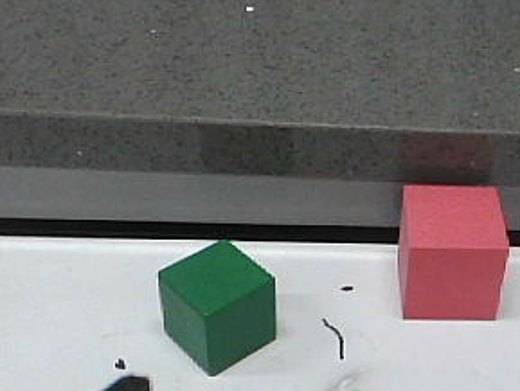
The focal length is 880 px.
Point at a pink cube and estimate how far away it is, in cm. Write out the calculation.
Position in the image: (454, 233)
Edge pixels: (453, 186), (453, 318)
Size in pixels = 318 - 186 = 132 px
Physical size ≈ 8.1 cm
Depth = focal length · physical size / size in pixels = 880 · 8.1 / 132 = 54.0 cm
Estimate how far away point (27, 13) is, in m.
0.620
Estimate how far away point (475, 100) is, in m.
0.569
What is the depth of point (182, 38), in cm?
60.7
